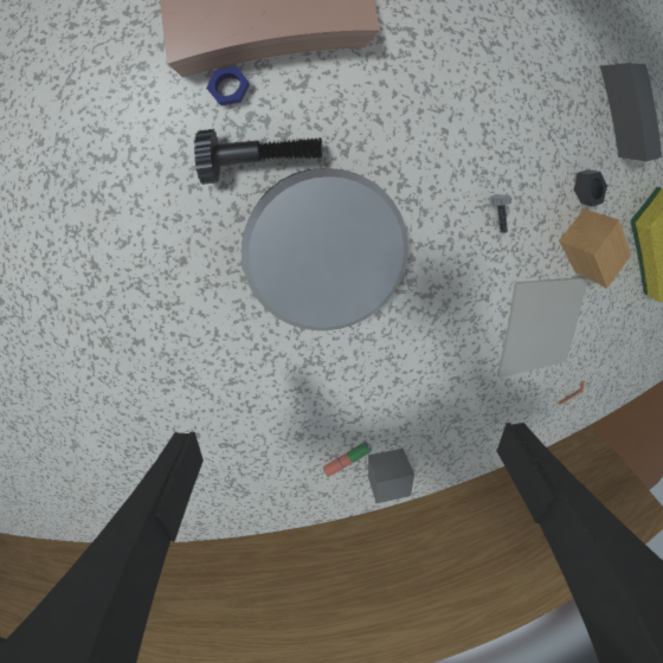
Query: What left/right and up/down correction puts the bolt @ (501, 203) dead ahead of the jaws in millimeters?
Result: right: 101; up: 78
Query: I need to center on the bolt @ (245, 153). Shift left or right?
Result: left
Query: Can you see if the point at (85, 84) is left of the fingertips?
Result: yes
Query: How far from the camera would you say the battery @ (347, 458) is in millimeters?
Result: 267
